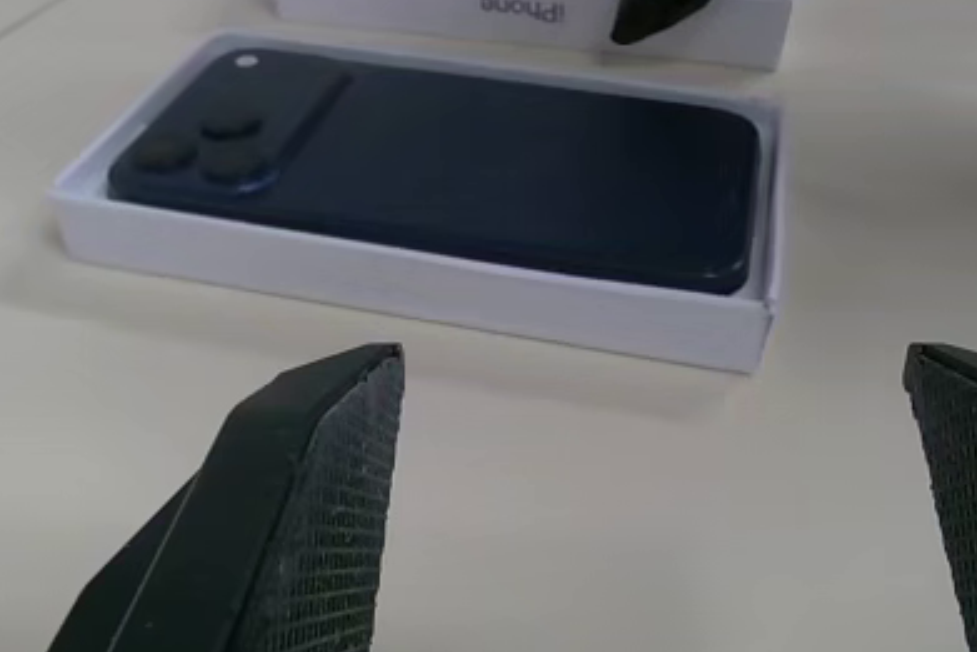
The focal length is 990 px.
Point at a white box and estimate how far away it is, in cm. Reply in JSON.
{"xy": [421, 276], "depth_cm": 22.4}
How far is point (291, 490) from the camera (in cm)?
6.9
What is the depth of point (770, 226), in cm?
24.4
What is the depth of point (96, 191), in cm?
24.5
